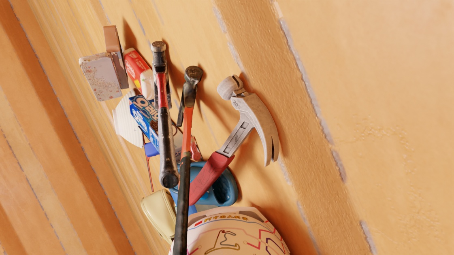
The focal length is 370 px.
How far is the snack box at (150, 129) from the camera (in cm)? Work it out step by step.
Edge pixels: (129, 97), (178, 160)
True span across the line of sight ≈ 19.8 cm
Span in pixels = √((178 − 129)² + (160 − 97)²) = 80 px
Depth = focal length × true span ÷ span in pixels = 370 × 19.8 ÷ 80 = 91.6 cm
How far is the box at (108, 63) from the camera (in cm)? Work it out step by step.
Edge pixels: (104, 26), (120, 96)
True span across the line of sight ≈ 18.4 cm
Span in pixels = √((120 − 104)² + (96 − 26)²) = 72 px
Depth = focal length × true span ÷ span in pixels = 370 × 18.4 ÷ 72 = 94.6 cm
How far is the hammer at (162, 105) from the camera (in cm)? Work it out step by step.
Edge pixels: (160, 41), (169, 188)
True span across the line of sight ≈ 25.7 cm
Span in pixels = √((169 − 160)² + (188 − 41)²) = 147 px
Depth = focal length × true span ÷ span in pixels = 370 × 25.7 ÷ 147 = 64.7 cm
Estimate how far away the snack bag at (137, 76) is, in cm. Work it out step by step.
Edge pixels: (123, 52), (154, 95)
True span across the line of sight ≈ 12.8 cm
Span in pixels = √((154 − 123)² + (95 − 52)²) = 53 px
Depth = focal length × true span ÷ span in pixels = 370 × 12.8 ÷ 53 = 89.4 cm
